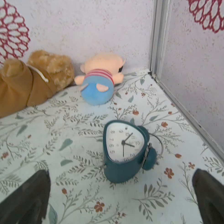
The approach-axis offset between the TCP and the teal clock at <124, 148> is 12.9 cm.
The left-right offset of the teal clock at <124, 148> with respect to the end effector is 0.2 cm to the right.
